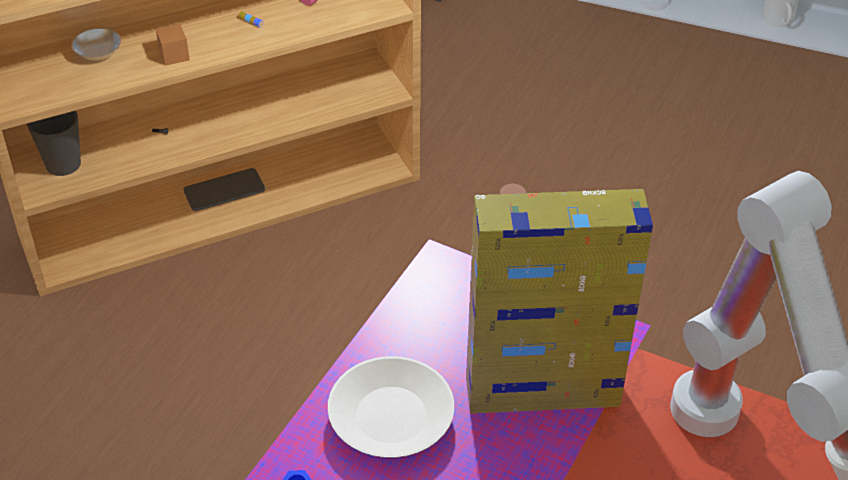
How much distance separates the camera from the box seen at (554, 298)?
1.45 m
What's the camera's distance to the plate seen at (391, 406)?
1.59 m
Is the surface at (26, 425) at a shallower depth than the surface at (729, 412)? Return a boolean.
false
How much distance separates the camera from the surface at (749, 144)?
2.87 m
